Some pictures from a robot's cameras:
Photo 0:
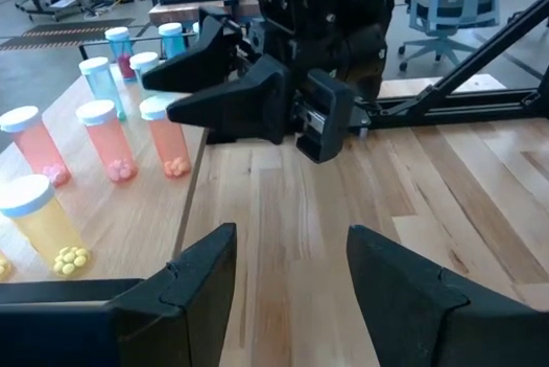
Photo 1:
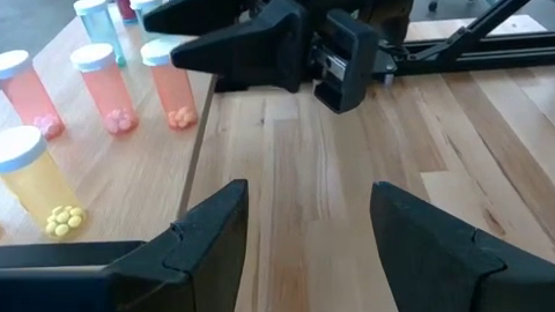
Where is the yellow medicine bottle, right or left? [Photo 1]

Left

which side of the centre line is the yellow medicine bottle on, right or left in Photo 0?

Left

